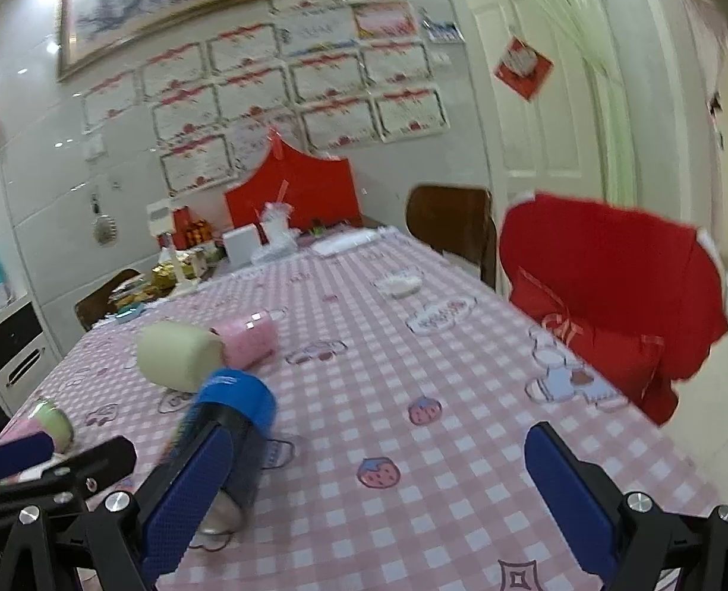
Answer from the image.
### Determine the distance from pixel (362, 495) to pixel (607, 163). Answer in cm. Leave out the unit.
211.7

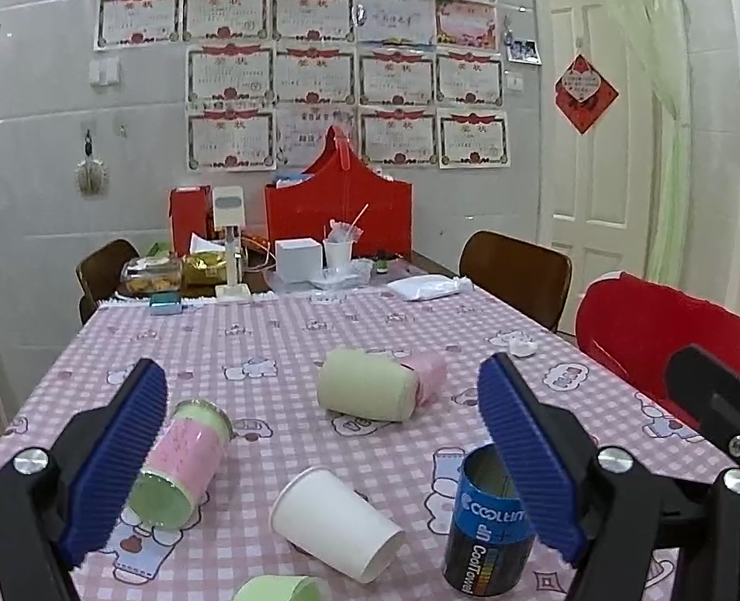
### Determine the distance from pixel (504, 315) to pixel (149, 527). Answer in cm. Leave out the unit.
71.7

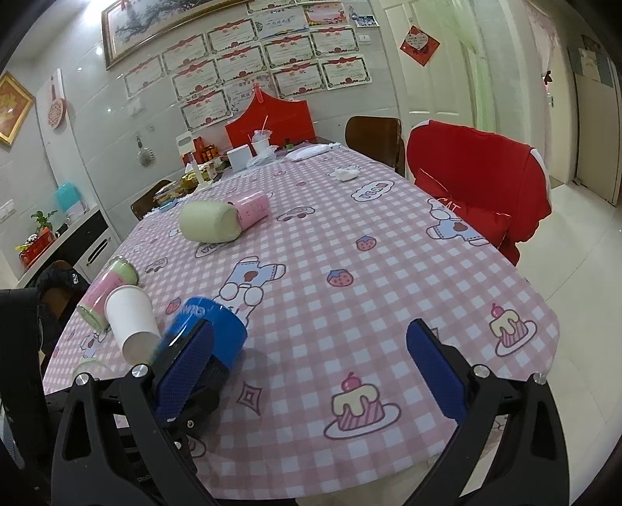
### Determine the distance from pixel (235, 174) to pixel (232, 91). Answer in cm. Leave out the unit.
63.8

